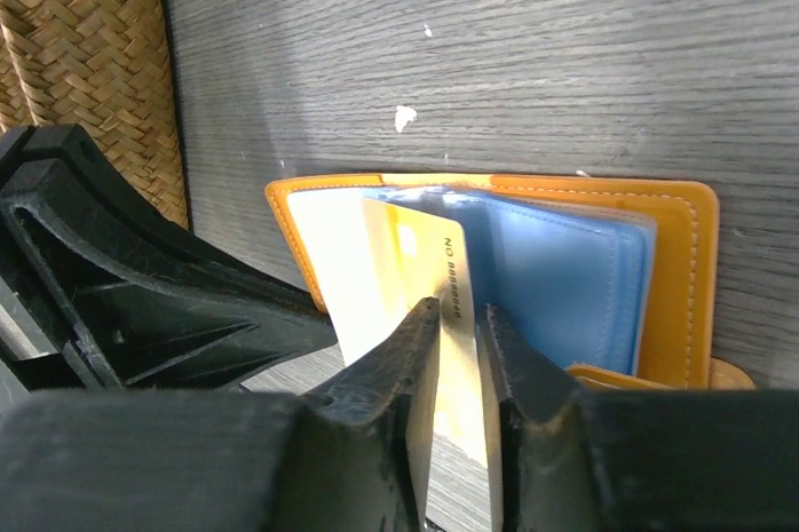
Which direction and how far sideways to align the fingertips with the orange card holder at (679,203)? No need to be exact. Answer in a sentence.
The horizontal offset in the image from the tool tip to the orange card holder at (679,203) is 5 cm right.
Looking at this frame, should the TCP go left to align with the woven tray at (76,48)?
Yes.
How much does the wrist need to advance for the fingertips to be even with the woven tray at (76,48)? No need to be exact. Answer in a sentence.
Counting only the direction the gripper points, the woven tray at (76,48) is ahead of the jaw tips by 12 cm.
